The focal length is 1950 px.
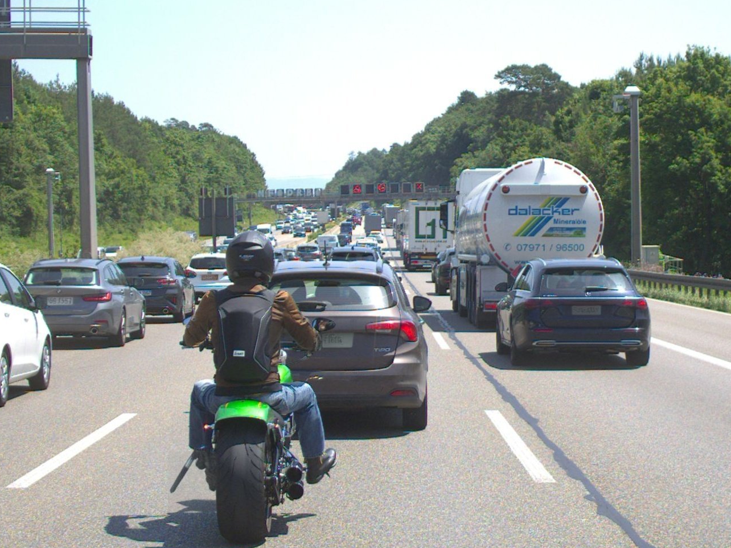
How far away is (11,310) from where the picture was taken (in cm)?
1956

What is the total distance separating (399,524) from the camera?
1125cm

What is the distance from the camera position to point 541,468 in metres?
14.1

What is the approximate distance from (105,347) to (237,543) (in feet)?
71.1

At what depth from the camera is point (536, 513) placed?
1165 centimetres

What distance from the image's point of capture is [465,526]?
11.1 meters

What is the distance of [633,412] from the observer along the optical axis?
19.0 metres

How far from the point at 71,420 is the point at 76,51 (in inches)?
1469

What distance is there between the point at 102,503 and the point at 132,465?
208 centimetres

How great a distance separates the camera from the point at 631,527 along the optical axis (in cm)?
1115

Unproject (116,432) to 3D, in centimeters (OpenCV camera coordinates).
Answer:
(-216, 137, 1701)

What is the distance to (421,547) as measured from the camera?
10.3m

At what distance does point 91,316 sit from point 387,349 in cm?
1559

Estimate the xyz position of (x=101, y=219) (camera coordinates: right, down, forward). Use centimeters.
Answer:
(-734, -150, 5450)

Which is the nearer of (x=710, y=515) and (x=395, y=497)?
(x=710, y=515)

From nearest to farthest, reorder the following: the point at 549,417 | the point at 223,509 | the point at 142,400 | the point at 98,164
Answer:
the point at 223,509 → the point at 549,417 → the point at 142,400 → the point at 98,164

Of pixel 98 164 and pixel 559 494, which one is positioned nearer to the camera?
pixel 559 494

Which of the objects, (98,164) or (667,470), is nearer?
(667,470)

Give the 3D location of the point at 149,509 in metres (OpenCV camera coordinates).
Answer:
(-1.31, 1.43, 11.91)

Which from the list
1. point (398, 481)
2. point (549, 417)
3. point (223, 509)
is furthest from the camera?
point (549, 417)

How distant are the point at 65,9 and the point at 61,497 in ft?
145

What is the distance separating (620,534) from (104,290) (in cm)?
2109

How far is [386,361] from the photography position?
16.1 metres
